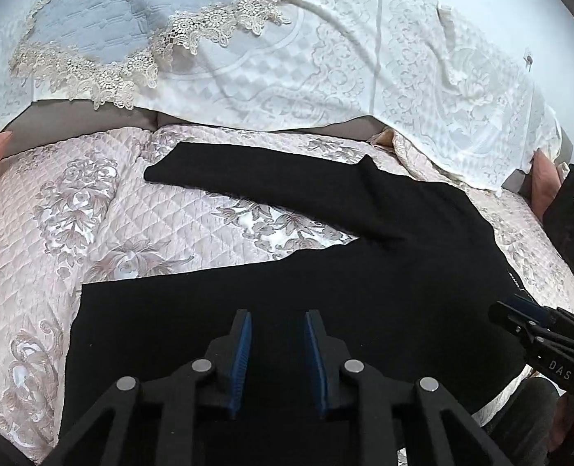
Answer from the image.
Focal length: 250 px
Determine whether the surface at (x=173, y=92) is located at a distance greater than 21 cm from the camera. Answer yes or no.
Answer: Yes.
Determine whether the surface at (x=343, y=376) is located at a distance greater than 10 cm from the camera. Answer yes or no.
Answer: No.
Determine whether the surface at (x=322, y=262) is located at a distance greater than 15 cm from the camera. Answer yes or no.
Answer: Yes.
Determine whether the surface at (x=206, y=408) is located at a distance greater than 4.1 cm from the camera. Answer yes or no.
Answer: Yes.
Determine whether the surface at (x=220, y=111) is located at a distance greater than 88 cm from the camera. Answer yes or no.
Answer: No.
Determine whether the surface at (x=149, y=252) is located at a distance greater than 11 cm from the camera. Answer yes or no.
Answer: Yes.
